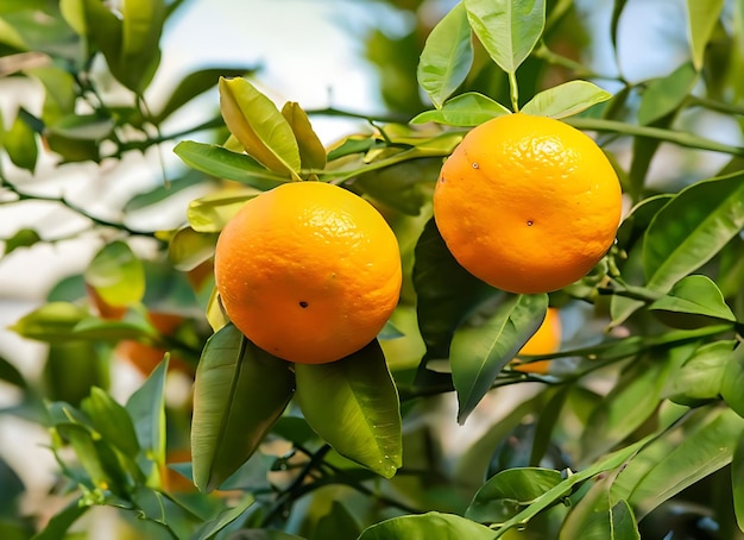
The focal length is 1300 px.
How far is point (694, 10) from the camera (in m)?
0.561
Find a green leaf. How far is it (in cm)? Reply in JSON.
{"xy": [234, 405], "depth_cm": 46.5}
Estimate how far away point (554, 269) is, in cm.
43.8
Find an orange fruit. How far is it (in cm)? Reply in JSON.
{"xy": [309, 271], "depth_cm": 43.0}
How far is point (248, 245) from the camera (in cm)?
43.2
